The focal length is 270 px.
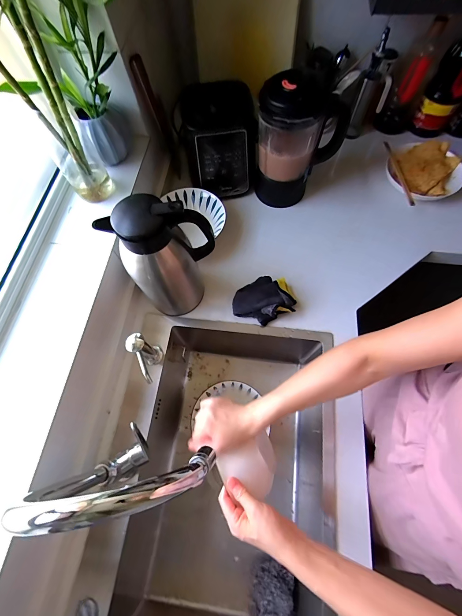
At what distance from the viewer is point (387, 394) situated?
0.49 m

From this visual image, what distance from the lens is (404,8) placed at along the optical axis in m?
0.60

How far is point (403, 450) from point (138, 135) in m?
0.87

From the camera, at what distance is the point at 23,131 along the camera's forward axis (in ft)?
1.67

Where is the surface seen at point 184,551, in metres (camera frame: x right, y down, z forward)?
(-0.122, 0.648, 0.723)

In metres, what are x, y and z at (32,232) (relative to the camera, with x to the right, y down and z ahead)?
(-0.416, -0.158, 0.571)

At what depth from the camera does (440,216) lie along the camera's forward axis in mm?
720

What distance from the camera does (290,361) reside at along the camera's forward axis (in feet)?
2.63

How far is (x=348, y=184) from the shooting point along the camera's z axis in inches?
29.60

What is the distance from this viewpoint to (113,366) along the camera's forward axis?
637 millimetres

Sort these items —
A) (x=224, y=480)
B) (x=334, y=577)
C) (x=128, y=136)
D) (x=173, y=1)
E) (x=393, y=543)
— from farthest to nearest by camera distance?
(x=173, y=1), (x=128, y=136), (x=393, y=543), (x=224, y=480), (x=334, y=577)

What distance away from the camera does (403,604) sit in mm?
319

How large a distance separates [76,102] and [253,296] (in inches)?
21.40

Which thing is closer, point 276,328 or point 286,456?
point 276,328

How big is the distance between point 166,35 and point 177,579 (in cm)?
144.2

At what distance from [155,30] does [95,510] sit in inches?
42.13

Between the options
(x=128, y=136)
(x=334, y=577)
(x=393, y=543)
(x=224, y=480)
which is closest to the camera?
(x=334, y=577)

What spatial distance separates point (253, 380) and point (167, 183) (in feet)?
2.10

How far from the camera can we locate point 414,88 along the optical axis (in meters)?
0.74

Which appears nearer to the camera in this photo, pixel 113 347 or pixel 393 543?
pixel 393 543

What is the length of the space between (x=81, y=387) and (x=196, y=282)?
0.36 meters

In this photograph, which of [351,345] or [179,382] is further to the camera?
[179,382]

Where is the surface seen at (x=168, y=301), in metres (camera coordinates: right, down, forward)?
(-0.137, -0.015, 0.599)
